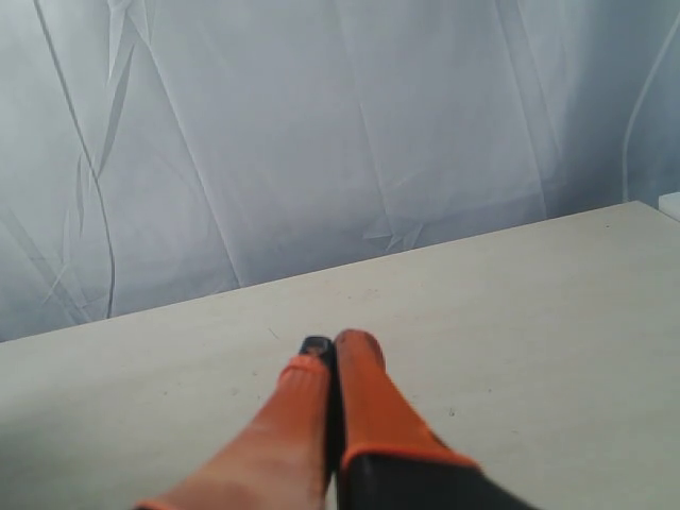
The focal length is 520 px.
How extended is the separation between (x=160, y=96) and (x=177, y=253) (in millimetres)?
221

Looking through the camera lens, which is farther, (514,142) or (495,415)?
(514,142)

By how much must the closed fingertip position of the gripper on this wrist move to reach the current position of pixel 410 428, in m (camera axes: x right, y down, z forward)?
(0.011, -0.003, -0.042)

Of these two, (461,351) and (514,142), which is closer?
(461,351)

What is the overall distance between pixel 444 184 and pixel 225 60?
0.317 m

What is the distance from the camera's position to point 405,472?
0.219 feet

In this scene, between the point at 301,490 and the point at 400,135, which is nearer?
the point at 301,490

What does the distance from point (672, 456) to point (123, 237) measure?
66.8 centimetres

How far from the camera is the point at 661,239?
54.8 cm

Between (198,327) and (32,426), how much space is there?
0.187 metres

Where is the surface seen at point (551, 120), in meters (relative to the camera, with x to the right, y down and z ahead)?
(0.264, -0.138, 0.652)

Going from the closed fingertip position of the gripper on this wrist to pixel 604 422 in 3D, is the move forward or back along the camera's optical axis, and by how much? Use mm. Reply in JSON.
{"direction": "forward", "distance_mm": 239}

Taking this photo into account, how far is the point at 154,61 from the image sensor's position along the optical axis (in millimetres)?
633

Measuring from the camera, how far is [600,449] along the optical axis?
341 mm

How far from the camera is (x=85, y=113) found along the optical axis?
66.4cm

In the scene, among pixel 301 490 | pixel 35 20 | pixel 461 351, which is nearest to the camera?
pixel 301 490

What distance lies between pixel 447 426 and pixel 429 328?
12.8cm

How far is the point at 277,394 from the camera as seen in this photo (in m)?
0.088

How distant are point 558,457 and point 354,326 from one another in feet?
0.785

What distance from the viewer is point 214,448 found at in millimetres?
430

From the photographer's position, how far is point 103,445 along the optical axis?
470 millimetres

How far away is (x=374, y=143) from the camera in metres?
0.671

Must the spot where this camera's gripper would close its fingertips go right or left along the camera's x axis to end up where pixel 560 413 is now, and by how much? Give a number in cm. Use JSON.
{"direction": "right", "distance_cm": 15.8}

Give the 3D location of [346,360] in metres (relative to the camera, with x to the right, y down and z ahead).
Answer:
(0.002, 0.024, 0.099)

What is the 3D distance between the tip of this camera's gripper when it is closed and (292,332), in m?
0.451

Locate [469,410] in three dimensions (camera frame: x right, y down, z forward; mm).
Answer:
(99, 135, 399)

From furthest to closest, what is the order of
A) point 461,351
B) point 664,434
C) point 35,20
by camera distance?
1. point 35,20
2. point 461,351
3. point 664,434
